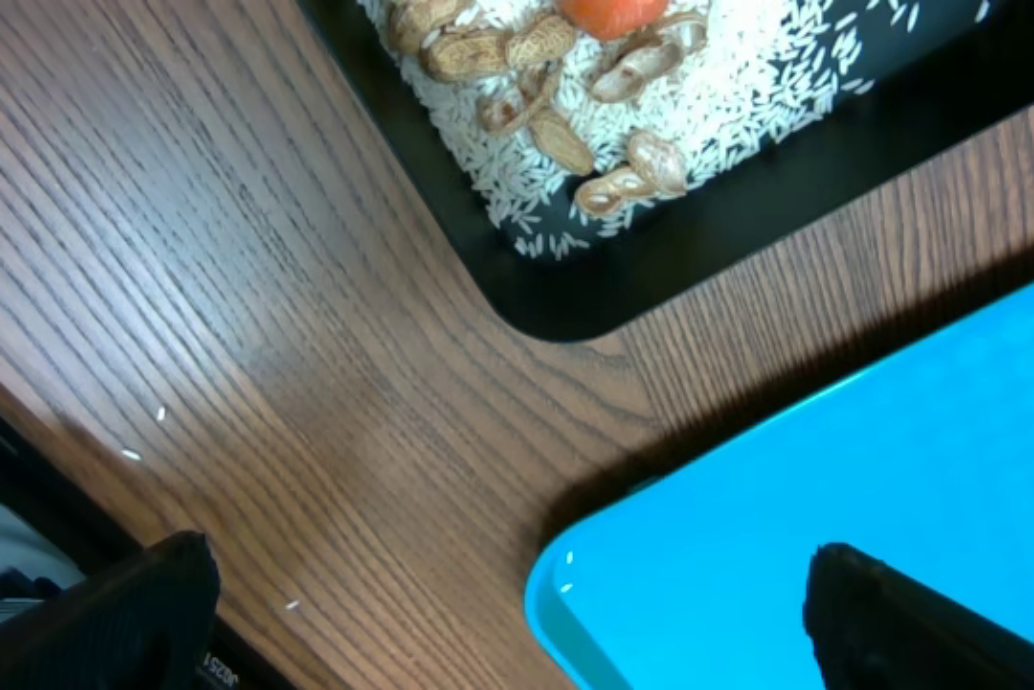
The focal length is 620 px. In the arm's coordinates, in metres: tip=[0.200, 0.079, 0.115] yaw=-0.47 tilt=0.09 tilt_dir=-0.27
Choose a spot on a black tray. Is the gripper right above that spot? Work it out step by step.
Black tray: at (967, 75)
Spot straight below the gripper: (479, 292)
Gap right in the image ≈ 0.135 m
Gap up in the image ≈ 0.068 m
Image right, in the arm's axes = (cos(yaw), sin(yaw)) = (cos(-0.47), sin(-0.47)) = (0.892, -0.453)
Image up, in the arm's axes = (-sin(yaw), cos(yaw)) = (0.453, 0.892)
Move = gap right * image right + gap up * image up = 0.135 * (0.892, -0.453) + 0.068 * (0.453, 0.892) = (0.151, 0.000) m
New position = tip + move = (0.200, 0.079) + (0.151, 0.000) = (0.351, 0.079) m
Distance to move = sqrt(0.151^2 + 0.000^2) = 0.151 m
Lined up (within 0.02 m)? 0.151 >= 0.02, so no
